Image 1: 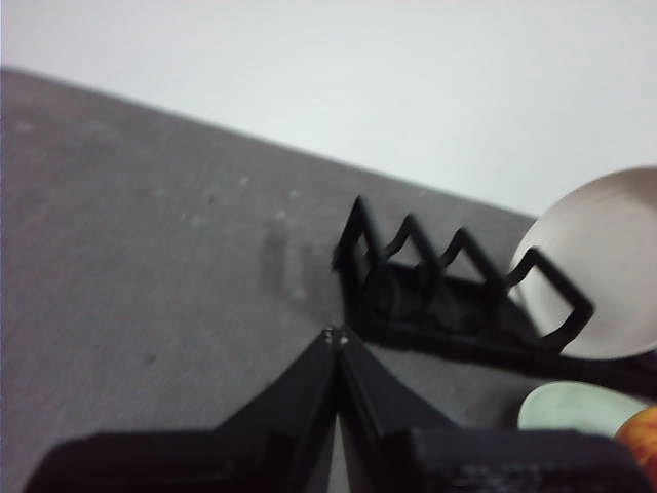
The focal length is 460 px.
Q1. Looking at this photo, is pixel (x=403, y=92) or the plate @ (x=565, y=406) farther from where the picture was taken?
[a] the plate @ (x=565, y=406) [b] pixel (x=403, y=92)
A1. b

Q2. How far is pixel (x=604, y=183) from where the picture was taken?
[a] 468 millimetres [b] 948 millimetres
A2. a

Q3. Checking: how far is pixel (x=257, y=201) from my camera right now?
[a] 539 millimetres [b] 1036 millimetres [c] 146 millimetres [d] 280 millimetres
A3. a

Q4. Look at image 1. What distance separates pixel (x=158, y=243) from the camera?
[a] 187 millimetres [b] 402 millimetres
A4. b

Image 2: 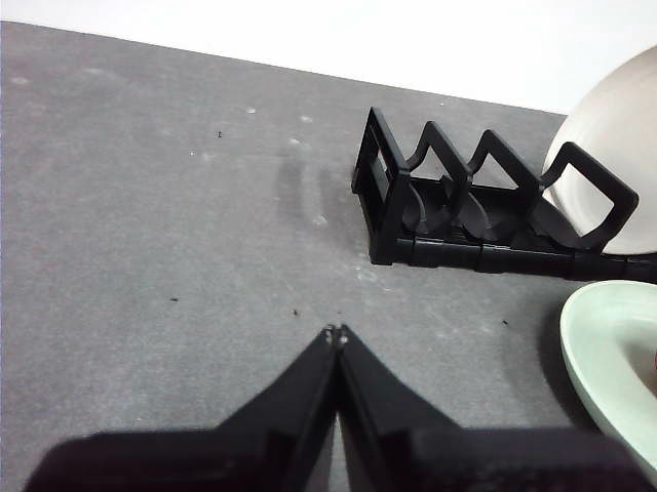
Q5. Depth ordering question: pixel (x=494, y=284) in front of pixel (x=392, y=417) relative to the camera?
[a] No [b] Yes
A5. a

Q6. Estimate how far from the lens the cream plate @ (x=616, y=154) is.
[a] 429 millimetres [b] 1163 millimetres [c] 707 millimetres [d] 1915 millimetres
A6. a

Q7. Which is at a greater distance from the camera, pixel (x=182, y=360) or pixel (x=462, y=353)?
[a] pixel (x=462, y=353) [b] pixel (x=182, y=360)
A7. a

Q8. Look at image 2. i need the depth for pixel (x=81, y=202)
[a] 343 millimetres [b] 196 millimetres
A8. a

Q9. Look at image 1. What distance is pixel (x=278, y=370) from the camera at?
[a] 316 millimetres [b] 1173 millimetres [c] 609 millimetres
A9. a

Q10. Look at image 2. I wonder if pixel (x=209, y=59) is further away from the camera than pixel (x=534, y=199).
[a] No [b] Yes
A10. b

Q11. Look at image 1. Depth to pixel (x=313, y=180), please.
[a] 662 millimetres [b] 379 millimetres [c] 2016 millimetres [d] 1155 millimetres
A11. a

